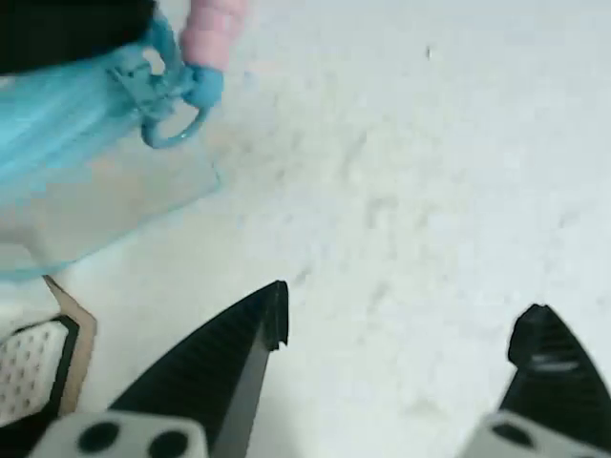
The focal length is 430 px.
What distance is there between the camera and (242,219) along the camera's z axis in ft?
1.055

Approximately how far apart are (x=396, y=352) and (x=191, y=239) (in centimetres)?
16.9

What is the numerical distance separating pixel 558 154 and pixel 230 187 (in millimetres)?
263

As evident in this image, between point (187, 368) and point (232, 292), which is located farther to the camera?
point (232, 292)

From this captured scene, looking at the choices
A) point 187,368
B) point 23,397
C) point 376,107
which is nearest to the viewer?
point 187,368

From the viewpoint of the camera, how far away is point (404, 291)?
315 mm

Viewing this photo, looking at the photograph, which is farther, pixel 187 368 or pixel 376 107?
pixel 376 107

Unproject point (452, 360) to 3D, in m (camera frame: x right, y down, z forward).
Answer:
(0.096, 0.092, 0.304)

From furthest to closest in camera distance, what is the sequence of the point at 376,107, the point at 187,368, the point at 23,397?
the point at 376,107 → the point at 23,397 → the point at 187,368

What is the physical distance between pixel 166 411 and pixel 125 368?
0.243 m

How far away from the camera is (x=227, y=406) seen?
0.272ft

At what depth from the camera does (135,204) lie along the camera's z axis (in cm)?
32.0

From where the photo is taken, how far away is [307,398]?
29.5cm

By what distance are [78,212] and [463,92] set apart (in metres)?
0.316

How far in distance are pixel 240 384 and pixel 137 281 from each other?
242 millimetres

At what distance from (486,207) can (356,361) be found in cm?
15.4

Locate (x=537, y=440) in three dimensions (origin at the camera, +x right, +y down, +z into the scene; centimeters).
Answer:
(3.8, 3.6, 7.3)

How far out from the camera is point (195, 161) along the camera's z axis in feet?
1.086

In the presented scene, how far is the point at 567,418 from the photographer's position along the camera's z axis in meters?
0.083

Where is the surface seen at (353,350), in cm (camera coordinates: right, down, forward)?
(2.7, 8.5, 30.3)

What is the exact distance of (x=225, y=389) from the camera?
0.286 feet

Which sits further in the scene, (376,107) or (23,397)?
(376,107)

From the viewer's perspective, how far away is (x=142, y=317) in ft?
0.987
